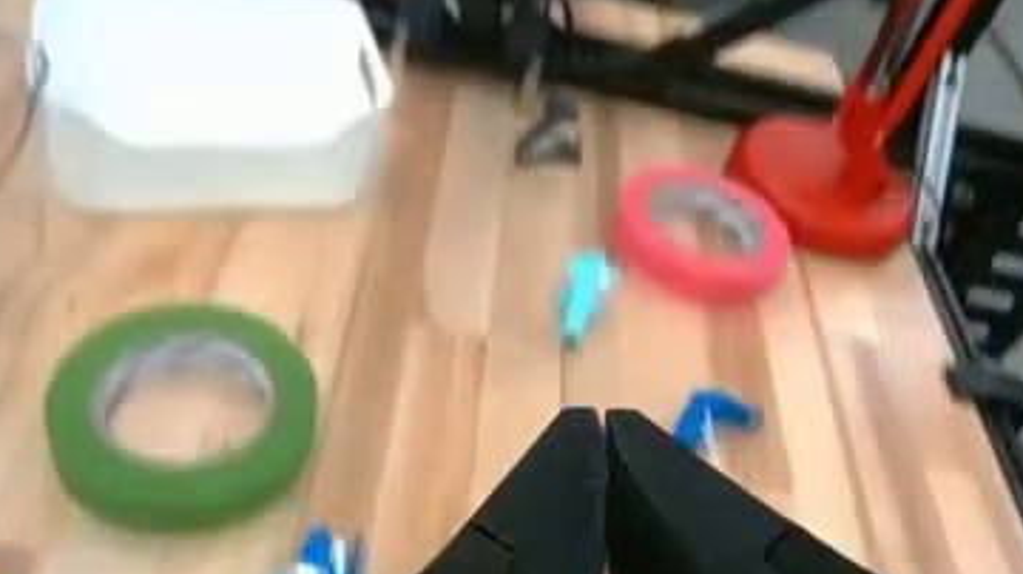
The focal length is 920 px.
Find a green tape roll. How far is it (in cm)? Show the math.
Pixel: (146, 493)
Endpoints: (46, 417), (316, 417)
Size in pixels = 316 − 46 = 270 px
Real size ≈ 11.6 cm
Distance from the camera = focal length × real size / size in pixels = 920 × 11.6 / 270 = 39.5 cm
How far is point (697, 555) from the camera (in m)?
0.070
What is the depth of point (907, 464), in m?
0.537
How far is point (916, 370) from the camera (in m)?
0.599
